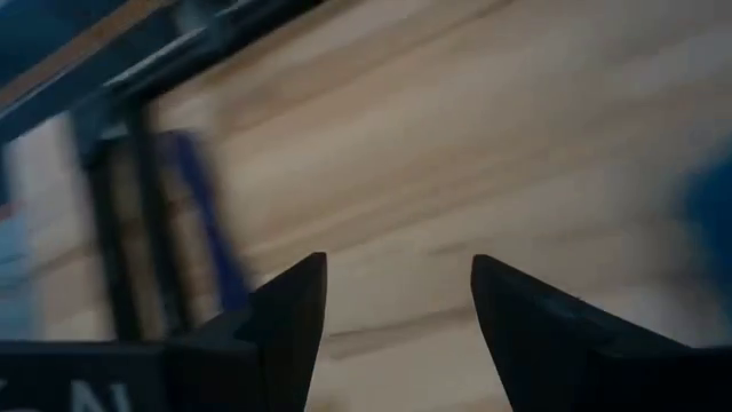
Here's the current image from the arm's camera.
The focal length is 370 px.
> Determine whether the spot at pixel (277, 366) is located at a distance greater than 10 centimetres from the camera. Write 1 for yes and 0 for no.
0
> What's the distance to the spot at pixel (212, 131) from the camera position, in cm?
Approx. 28.1 centimetres.
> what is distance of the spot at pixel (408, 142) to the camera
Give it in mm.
Approx. 234 millimetres.
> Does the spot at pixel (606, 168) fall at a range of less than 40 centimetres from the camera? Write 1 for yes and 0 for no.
1
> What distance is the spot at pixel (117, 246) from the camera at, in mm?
Approx. 284 millimetres.
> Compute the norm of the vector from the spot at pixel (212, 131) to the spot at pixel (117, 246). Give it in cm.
Approx. 11.6 centimetres.
